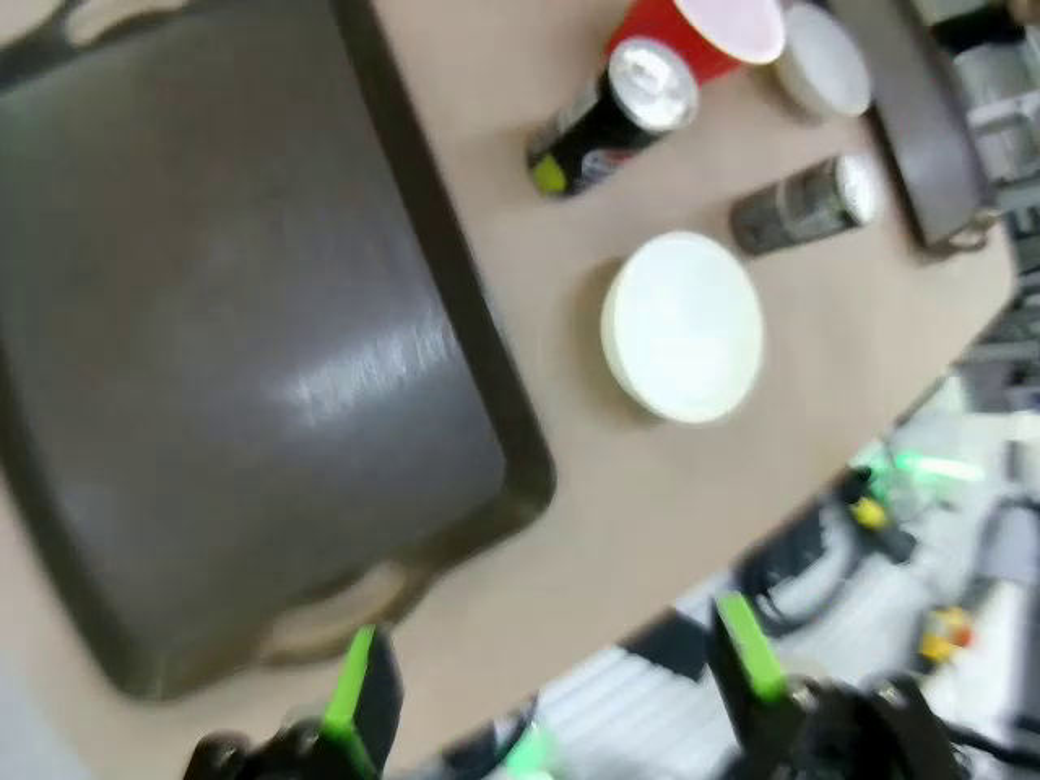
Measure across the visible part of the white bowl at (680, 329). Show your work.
Physical span ≈ 12.0 cm
Opposite edges: (682, 233), (682, 421)
Span in pixels = 421 - 233 = 188 px
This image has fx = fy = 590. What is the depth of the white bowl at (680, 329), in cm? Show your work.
Distance = focal length * physical span / span in pixels = 590 * 12.0 / 188 = 37.7 cm
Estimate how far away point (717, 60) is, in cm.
30.6
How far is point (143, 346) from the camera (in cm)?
26.0
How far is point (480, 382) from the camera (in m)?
0.341
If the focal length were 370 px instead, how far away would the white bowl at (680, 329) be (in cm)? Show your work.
Distance = focal length * physical span / span in pixels = 370 * 12.0 / 188 = 23.6 cm
